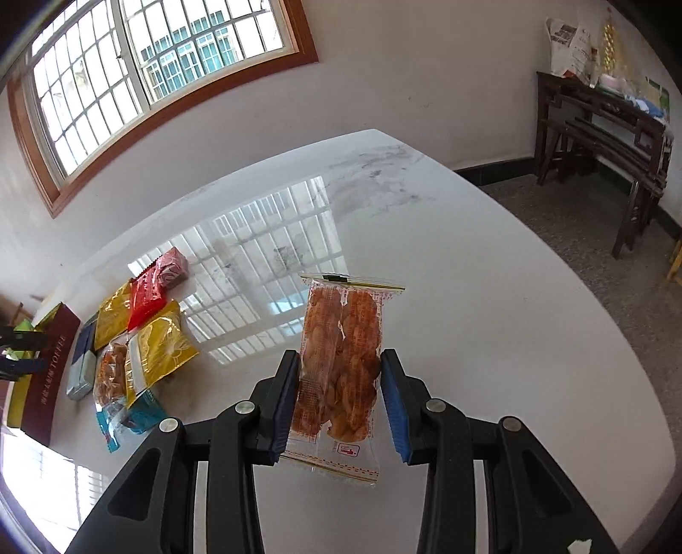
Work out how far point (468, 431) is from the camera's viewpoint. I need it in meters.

0.061

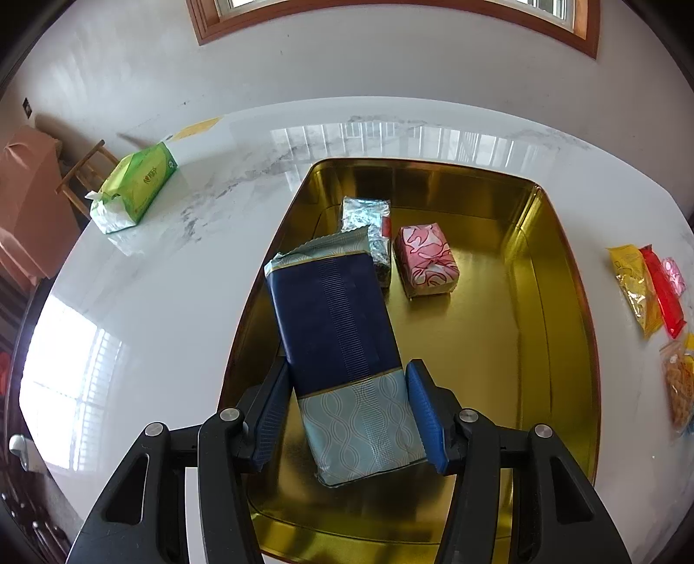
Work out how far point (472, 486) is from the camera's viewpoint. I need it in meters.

0.046

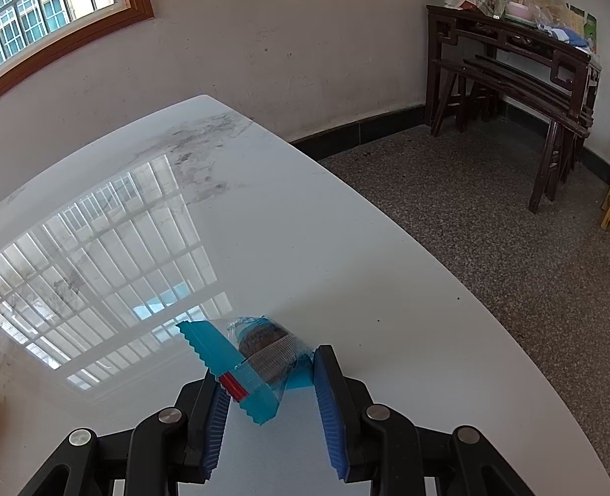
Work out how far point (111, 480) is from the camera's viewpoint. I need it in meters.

0.050

